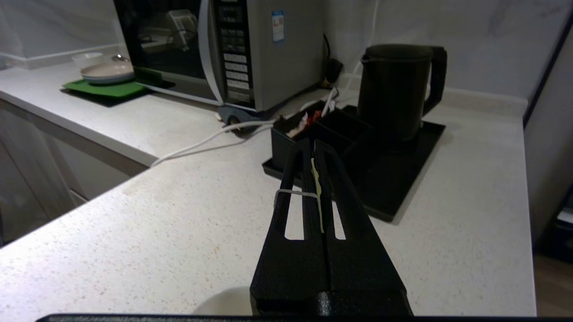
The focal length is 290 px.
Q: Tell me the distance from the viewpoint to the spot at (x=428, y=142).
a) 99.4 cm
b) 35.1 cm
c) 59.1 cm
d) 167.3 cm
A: c) 59.1 cm
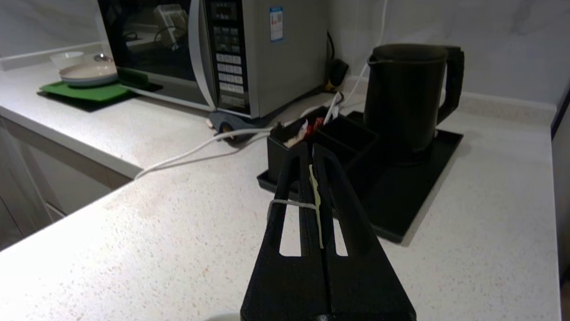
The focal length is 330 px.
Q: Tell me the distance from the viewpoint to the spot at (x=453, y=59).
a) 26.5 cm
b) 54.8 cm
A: b) 54.8 cm
